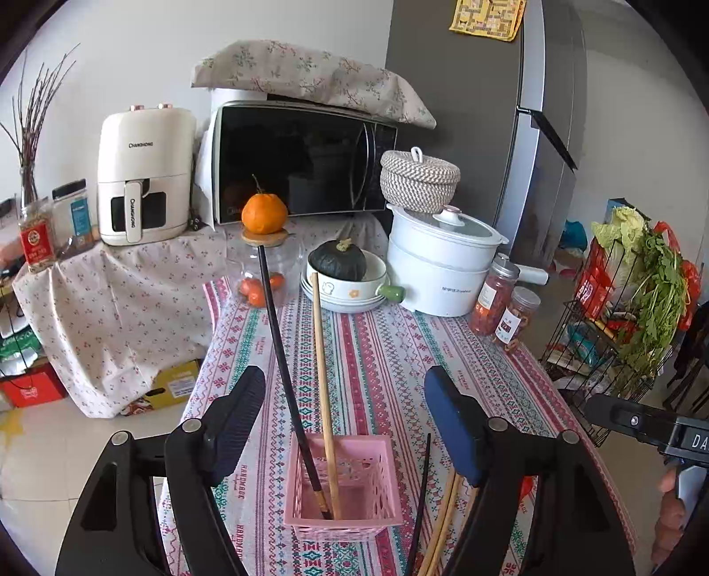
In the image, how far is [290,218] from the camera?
24.83 inches

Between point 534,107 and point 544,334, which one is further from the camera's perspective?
point 544,334

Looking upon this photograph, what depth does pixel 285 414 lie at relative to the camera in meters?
0.308

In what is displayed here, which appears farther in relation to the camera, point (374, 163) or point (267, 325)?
point (374, 163)

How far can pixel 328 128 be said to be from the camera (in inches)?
20.61

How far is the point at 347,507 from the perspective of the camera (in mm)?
213

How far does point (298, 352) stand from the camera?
16.01 inches

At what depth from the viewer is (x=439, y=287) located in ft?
1.584

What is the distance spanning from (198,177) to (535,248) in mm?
1096

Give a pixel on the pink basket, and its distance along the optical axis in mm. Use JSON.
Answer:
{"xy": [381, 483], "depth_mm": 175}

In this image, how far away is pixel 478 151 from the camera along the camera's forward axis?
621 millimetres

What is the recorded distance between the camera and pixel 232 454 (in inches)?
2.87

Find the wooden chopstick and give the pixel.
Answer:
(324, 395)

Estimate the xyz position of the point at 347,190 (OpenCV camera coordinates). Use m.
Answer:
(0.003, -0.276, 0.655)

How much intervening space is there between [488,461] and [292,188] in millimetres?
602

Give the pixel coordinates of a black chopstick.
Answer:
[284,368]

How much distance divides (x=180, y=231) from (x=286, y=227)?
0.258 metres

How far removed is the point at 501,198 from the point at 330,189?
0.459 meters

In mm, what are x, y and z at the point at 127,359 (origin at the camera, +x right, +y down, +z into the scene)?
(-498, 136, 460)
